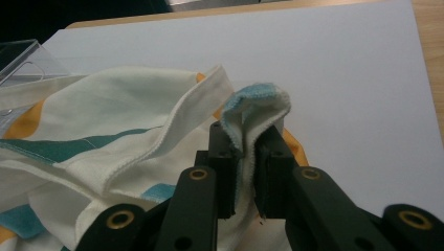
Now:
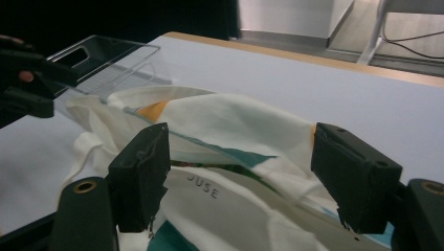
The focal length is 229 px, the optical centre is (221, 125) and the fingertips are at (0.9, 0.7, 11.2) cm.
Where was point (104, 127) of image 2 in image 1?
out of view
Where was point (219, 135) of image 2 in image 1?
[113, 119]
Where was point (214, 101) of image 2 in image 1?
[94, 83]
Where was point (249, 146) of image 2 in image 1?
[149, 121]
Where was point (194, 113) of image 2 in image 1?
[77, 102]
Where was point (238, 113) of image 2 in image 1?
[124, 87]
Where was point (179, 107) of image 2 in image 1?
[59, 100]
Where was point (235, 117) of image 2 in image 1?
[122, 93]
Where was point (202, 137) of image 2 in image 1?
[96, 127]
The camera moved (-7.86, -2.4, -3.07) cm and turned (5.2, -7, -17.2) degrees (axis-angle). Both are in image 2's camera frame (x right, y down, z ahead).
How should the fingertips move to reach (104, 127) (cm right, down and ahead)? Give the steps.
In image 1: out of view, so can't triangulate
Depth by eye: about 24.9 cm
Right of the camera: about -12.9 cm
Down from the camera: about 0.2 cm
Offset = (right, down, depth) - fingertips = (-12.9, 0.2, 24.9) - (0.9, 0.7, 11.2) = (-13.8, -0.5, 13.7) cm
Is that point where the fingertips would close? no
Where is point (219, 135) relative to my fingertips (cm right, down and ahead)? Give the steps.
In image 1: (113, 119)
Lens distortion: small
With the camera's turn undone = (113, 119) rotated by (-5.2, 7, 17.2) degrees = (149, 113)
Disparity in x = 149 - 219 = -70 px
Pixels from centre = 149 - 221 = -72 px
Depth = (focal length * move right - pixels from centre * move ahead) / disparity = (229 * (-7.86) - (-72) * (-3.07)) / (-70) = (-1799.94 - 221.04) / (-70) = -2020.98 / (-70) = 28.9 cm
Right of the camera = (x - centre x) * depth / focal length = (219 - 221) * 28.9 / 229 = -0.3 cm
Down from the camera = (y - centre y) * depth / focal length = (135 - 125) * 28.9 / 229 = 1.3 cm
Offset = (right, down, depth) - fingertips = (-0.3, 1.3, 28.9) - (0.9, 0.7, 11.2) = (-1.2, 0.6, 17.7) cm
Is that point where the fingertips would close? no
